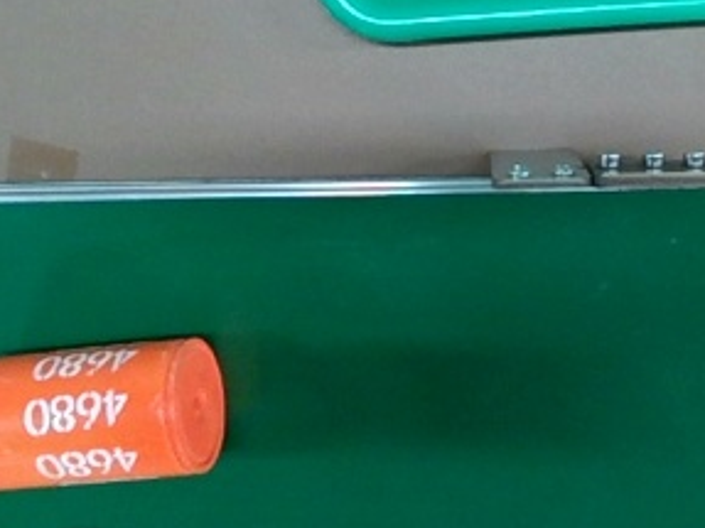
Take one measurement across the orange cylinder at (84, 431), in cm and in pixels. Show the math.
Actual size: about 4.4 cm
Edge pixels: (77, 350), (89, 482)
Size in pixels = sqrt((89 - 77)^2 + (482 - 350)^2) = 133 px
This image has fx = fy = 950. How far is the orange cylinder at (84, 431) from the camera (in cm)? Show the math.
Distance = focal length * actual size / size in pixels = 950 * 4.4 / 133 = 31.4 cm
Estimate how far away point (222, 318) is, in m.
0.33
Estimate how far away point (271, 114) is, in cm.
38.8
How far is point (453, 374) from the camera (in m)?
0.33
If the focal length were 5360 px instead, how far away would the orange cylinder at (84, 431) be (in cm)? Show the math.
Distance = focal length * actual size / size in pixels = 5360 * 4.4 / 133 = 177.3 cm
